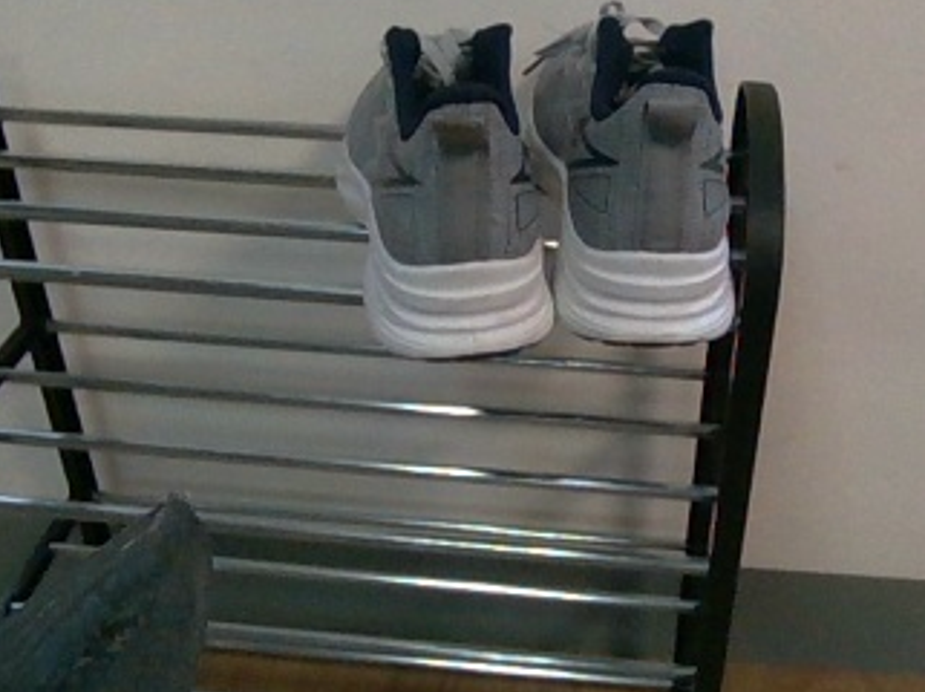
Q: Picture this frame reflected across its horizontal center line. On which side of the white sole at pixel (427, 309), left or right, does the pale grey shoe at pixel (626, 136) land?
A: right
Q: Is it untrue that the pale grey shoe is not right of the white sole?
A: yes
